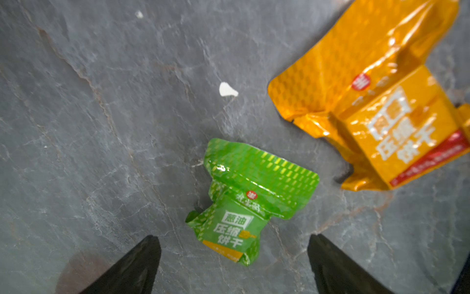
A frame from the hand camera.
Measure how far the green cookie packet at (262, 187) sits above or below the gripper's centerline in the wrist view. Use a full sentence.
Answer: The up/down move of the end effector in its own frame that lines it up with the green cookie packet is 2.7 centimeters up.
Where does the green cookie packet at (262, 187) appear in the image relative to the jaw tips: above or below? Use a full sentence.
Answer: In the image, the green cookie packet at (262, 187) is above the jaw tips.
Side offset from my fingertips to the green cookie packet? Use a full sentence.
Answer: In the left-right direction, the green cookie packet is displaced from the claw by 1.6 centimeters to the right.
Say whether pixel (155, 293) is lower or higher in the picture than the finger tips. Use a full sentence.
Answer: Pixel (155, 293) is lower in the picture.
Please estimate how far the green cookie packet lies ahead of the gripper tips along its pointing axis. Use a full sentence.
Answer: In the pointing direction, the distance still to close between the jaws and the green cookie packet is 1.2 centimeters.
